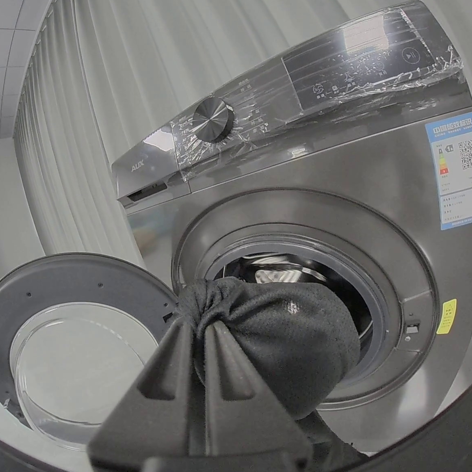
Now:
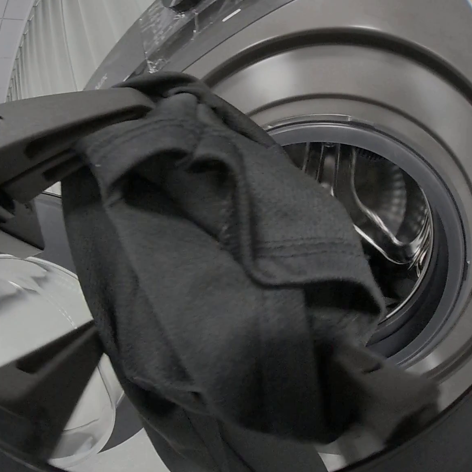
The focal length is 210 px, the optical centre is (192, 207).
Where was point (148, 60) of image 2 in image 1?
[181, 170]
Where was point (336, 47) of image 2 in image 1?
[311, 200]
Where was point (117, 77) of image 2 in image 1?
[153, 169]
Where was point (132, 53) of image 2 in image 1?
[167, 156]
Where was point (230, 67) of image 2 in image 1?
[239, 195]
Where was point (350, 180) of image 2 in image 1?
hidden
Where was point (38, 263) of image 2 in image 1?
[99, 305]
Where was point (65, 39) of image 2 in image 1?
[80, 59]
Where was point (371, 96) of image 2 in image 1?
[327, 232]
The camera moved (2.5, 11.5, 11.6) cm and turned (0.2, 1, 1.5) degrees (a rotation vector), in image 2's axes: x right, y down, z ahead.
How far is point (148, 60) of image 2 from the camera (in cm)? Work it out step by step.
In image 1: (181, 170)
Lens distortion: too large to triangulate
Depth by eye: about 21.2 cm
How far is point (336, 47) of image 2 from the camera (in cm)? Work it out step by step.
In image 1: (311, 200)
Lens distortion: too large to triangulate
Depth by eye: about 12.1 cm
